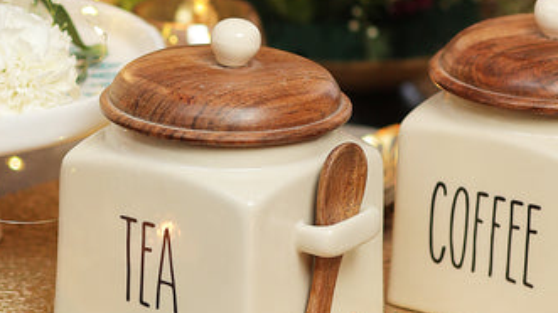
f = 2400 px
[INFO] approx. length of the wooden lid at [228, 93]: 10.0 cm.
